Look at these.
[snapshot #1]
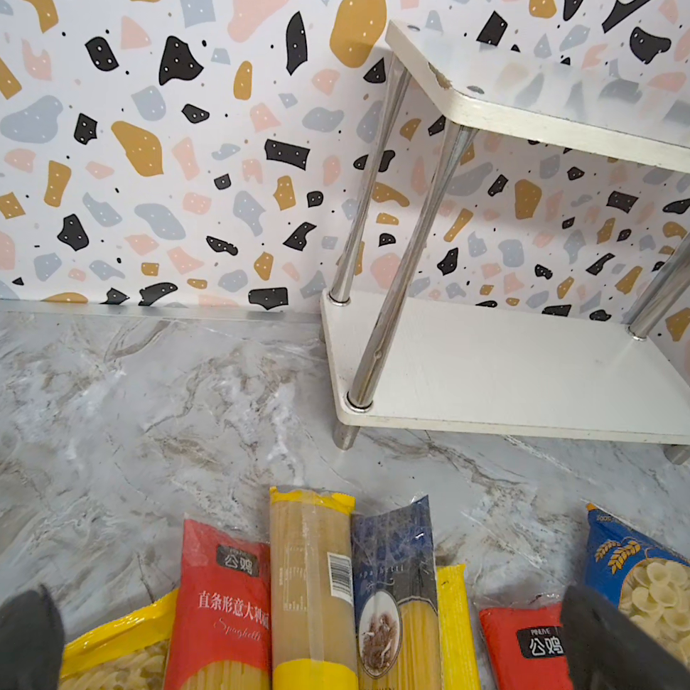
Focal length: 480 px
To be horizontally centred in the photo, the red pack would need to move left.
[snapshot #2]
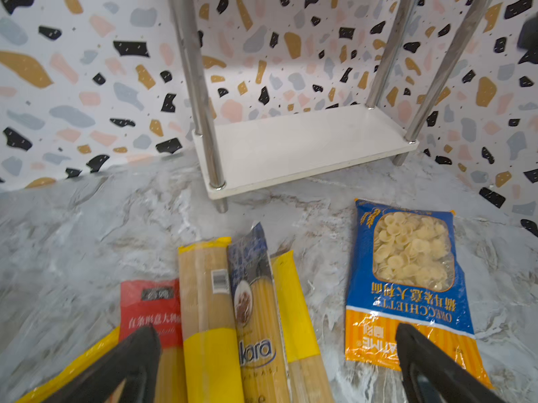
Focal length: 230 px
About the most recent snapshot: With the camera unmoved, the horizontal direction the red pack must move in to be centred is right.
